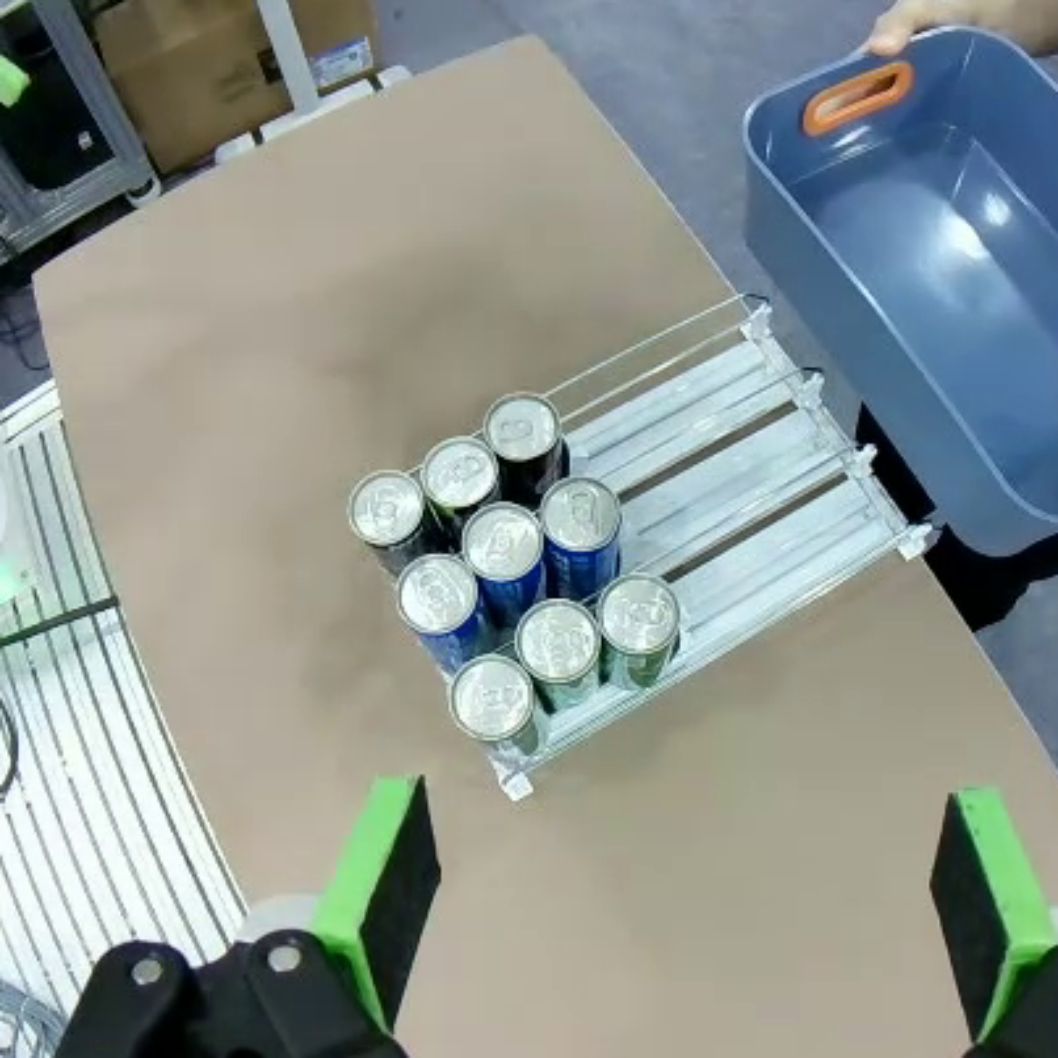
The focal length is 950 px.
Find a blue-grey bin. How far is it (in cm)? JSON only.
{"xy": [1014, 297], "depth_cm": 56.5}
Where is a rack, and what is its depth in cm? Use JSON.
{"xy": [752, 500], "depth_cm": 75.1}
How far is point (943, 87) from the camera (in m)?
0.553
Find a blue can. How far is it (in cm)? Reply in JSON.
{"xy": [442, 605], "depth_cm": 57.0}
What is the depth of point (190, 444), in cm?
74.5
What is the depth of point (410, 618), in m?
0.567
